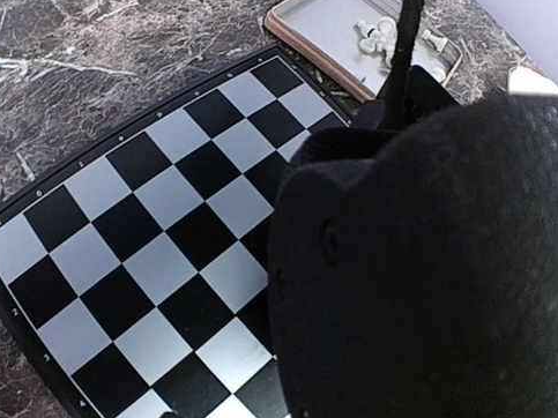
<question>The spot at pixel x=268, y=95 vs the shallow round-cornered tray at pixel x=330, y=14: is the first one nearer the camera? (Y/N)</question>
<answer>Y</answer>
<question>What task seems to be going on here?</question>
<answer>Probably setting up a board game</answer>
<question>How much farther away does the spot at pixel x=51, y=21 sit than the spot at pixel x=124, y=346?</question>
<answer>0.082 m</answer>
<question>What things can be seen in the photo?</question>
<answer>Checkered board, tray, small white pieces, dark gripper part</answer>
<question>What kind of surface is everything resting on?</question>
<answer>Everything rests on a dark, marble-patterned surface with pale veins.</answer>
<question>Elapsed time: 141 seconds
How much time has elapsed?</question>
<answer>The elapsed time is 141 seconds.</answer>
